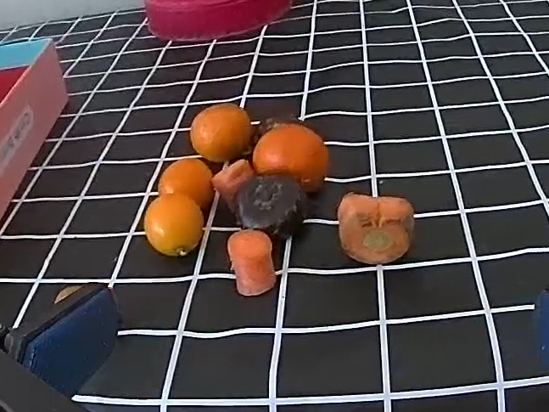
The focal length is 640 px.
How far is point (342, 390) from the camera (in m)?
0.238
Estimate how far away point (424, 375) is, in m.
0.240
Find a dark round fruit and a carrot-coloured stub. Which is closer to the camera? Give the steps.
Dark round fruit: pixel (269, 203), depth ≈ 31.9 cm
Carrot-coloured stub: pixel (250, 249), depth ≈ 28.8 cm
Comparison: 28.8 < 31.9
Closer: carrot-coloured stub
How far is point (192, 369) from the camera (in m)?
0.254
